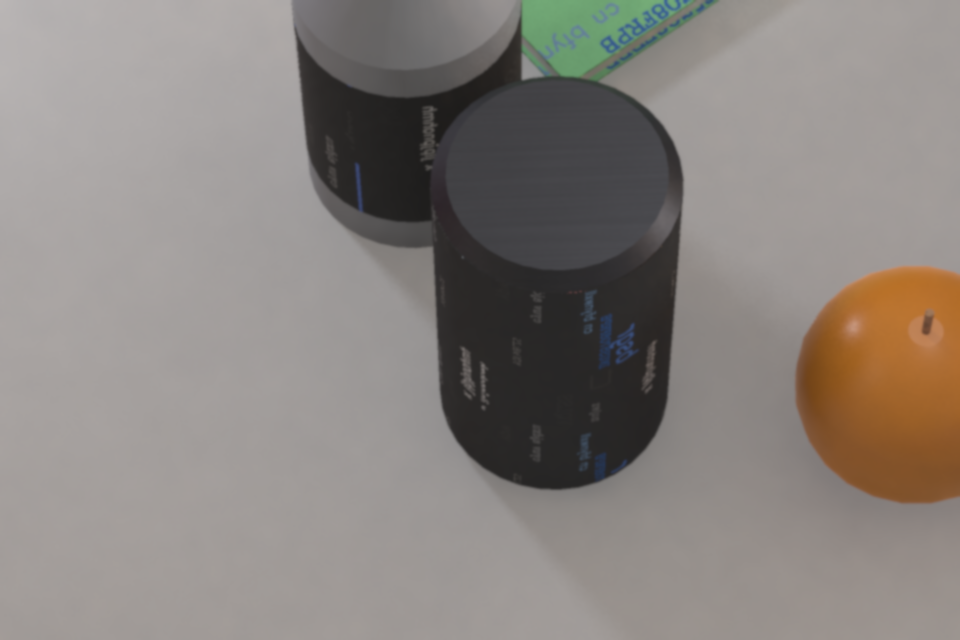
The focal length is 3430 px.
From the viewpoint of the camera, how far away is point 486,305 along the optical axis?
2.937ft

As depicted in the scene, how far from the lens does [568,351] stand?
0.905m

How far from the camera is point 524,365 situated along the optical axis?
914 millimetres

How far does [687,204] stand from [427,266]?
0.081 metres

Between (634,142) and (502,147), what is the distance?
0.034 metres

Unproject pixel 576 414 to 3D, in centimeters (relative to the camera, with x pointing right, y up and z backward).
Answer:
(2.6, -2.6, -93.7)

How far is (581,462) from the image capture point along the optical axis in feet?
3.160

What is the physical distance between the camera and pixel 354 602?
0.965 m

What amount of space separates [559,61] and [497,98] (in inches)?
5.62

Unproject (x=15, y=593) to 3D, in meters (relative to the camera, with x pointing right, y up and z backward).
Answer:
(-0.131, -0.077, -0.967)

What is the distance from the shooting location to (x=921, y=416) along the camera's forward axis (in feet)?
3.050

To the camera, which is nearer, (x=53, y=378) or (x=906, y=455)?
(x=906, y=455)

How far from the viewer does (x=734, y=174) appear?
1032 mm

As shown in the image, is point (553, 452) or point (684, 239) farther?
point (684, 239)

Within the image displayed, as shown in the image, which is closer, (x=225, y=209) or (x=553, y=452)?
(x=553, y=452)

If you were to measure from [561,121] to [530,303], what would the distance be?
0.165 ft

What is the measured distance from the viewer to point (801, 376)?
0.955 metres
